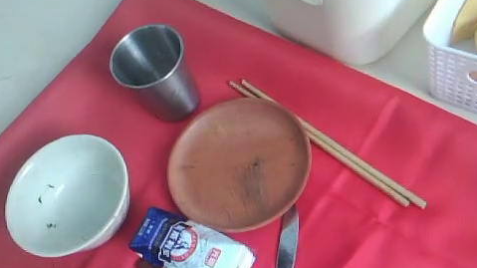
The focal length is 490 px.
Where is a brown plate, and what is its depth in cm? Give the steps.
Pixel: (239, 166)
Edge pixels: (174, 198), (304, 133)
Size in pixels = sqrt((304 - 174)^2 + (198 - 133)^2) = 145 px
True size: about 14.5 cm
Depth = focal length * true size / size in pixels = 490 * 14.5 / 145 = 49.0 cm
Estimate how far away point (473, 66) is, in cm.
40.7
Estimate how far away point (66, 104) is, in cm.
58.1
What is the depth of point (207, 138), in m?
0.52
